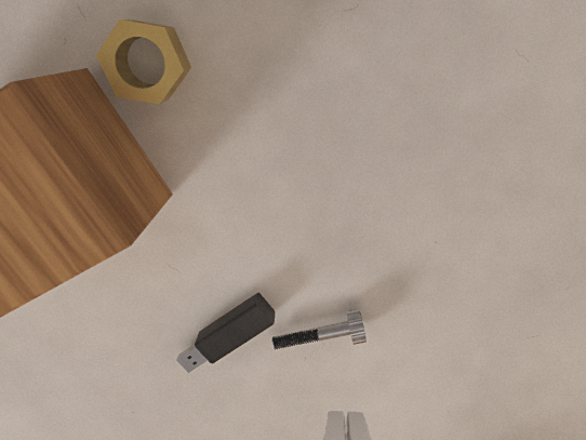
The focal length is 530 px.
To bring the tool in line with the plug, nudge it left.
Distance from the fingertips to the cube: 118 millimetres.
The camera depth at the bolt is 224 millimetres.
Lining up the fingers on the nut means moving them 78 millimetres left and 103 millimetres up.
Distance from the fingertips to the point at <313, 186>: 89 millimetres.
With respect to the gripper tips, the lateral displacement of the bolt is 6 millimetres left.
